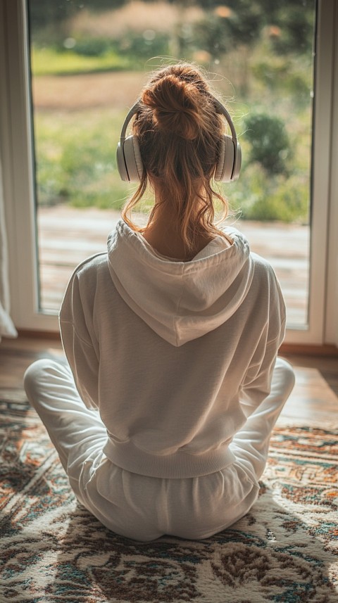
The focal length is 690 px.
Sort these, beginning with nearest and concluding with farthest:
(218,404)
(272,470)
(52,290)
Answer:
(218,404) → (272,470) → (52,290)

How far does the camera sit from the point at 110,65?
129 inches

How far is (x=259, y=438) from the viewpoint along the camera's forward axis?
1.63 metres

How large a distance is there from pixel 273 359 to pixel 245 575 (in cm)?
45

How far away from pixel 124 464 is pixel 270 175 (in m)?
1.85

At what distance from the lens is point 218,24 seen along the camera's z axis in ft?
9.15

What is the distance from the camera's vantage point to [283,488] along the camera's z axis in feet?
5.79

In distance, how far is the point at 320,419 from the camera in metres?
2.17

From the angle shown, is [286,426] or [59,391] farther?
[286,426]

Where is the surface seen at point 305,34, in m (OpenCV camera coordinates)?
(0.50, -0.99, 2.55)

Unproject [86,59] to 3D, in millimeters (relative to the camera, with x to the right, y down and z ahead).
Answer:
(-383, -1129, 3217)

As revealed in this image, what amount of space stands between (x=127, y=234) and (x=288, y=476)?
86 cm

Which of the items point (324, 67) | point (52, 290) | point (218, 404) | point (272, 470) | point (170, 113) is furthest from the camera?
point (52, 290)

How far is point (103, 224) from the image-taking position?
12.9 feet

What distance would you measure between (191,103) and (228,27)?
1747mm

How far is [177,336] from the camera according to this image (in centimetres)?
134

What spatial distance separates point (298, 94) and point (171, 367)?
172cm

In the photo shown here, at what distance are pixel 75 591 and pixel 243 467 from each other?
0.45m

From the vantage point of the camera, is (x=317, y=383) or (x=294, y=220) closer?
(x=317, y=383)

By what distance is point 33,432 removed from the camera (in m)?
2.07

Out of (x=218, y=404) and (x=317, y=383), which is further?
(x=317, y=383)

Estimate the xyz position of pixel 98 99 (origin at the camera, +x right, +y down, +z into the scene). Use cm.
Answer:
(-37, -106, 363)

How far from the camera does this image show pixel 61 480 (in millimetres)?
1796
